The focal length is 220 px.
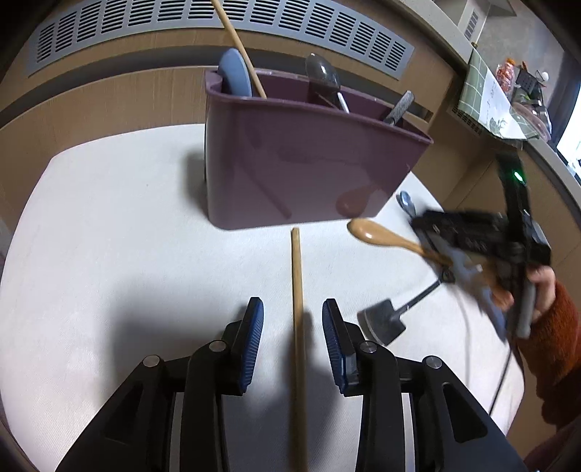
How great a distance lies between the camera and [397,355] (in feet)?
0.464

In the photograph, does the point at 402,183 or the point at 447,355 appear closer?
the point at 447,355

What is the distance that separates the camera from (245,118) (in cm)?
10.1

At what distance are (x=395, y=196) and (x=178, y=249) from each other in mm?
266

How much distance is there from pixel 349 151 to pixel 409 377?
139 millimetres

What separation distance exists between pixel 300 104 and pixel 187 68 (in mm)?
216

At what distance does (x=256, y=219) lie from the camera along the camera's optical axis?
0.172 metres

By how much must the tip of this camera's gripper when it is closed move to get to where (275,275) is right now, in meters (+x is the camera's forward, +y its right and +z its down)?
(0.027, -0.011, -0.014)

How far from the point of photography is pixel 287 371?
0.119m

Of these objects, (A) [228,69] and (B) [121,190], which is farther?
(B) [121,190]

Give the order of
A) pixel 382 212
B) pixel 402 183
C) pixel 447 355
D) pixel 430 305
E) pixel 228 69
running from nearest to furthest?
pixel 228 69 → pixel 447 355 → pixel 430 305 → pixel 382 212 → pixel 402 183

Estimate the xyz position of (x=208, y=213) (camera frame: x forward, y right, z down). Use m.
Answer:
(0.167, -0.065, -0.025)

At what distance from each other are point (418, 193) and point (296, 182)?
25.2cm

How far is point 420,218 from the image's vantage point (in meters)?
0.234

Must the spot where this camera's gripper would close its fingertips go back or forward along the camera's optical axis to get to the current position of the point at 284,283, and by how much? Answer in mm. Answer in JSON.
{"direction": "forward", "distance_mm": 25}

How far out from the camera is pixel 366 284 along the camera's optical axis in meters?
0.174

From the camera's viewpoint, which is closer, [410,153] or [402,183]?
[410,153]

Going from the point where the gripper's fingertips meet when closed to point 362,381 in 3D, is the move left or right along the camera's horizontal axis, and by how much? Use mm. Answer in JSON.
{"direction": "right", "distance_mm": 26}

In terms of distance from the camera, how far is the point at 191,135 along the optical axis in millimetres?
237

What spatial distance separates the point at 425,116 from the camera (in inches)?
14.61

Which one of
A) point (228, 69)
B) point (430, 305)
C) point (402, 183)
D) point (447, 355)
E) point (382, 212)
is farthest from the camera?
point (402, 183)

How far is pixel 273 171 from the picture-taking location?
0.140m

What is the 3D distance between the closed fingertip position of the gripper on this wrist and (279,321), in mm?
17

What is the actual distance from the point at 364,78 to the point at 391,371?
1.285 ft

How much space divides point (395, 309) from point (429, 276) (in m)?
0.073

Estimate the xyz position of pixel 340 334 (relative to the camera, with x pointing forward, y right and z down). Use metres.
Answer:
(0.086, 0.020, 0.037)

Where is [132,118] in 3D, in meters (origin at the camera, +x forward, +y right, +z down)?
(0.207, -0.214, -0.172)
